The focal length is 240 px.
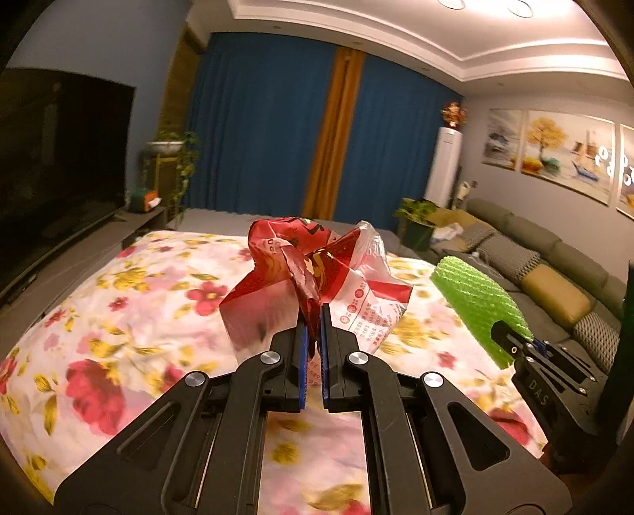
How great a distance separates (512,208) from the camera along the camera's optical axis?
6.407 feet

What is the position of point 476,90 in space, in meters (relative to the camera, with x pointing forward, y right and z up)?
(2.172, 2.221, 2.221)

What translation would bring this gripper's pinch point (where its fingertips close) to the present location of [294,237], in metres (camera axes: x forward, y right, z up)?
(0.013, -0.012, 0.043)

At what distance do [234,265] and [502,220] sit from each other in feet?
8.56

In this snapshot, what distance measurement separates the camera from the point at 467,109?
8.388ft

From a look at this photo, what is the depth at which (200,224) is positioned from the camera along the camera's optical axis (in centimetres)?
238.3

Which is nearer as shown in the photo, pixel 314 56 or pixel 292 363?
pixel 292 363

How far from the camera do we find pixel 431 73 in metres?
2.30

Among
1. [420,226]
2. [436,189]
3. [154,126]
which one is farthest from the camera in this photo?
[436,189]

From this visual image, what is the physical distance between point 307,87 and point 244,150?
3.599ft

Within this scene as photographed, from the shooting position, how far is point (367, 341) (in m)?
0.13

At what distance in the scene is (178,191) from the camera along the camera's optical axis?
1723mm

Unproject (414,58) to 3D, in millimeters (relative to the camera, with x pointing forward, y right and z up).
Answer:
(2050, 1222, 2375)

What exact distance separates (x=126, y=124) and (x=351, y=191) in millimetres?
2602

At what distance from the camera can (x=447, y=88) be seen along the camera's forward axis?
8.290 ft

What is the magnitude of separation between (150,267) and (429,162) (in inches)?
136.04

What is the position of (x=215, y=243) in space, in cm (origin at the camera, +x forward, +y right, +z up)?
(44.9, -19.8, 1.8)

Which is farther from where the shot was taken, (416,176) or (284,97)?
(416,176)

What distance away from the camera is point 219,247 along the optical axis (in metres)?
0.44

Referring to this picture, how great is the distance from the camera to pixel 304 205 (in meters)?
3.02

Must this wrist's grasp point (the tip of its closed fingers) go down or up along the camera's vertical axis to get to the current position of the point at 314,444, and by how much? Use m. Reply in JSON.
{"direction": "down", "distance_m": 0.129}

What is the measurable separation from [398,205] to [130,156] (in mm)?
3124

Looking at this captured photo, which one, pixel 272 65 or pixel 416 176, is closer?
pixel 272 65

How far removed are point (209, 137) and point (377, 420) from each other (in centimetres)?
309.7

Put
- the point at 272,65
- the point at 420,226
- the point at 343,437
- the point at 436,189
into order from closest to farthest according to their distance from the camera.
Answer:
the point at 343,437, the point at 420,226, the point at 272,65, the point at 436,189

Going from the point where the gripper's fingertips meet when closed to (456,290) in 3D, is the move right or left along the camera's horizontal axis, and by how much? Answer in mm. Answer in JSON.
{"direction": "right", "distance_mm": 122}

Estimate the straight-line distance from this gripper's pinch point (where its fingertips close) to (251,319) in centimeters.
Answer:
3.5
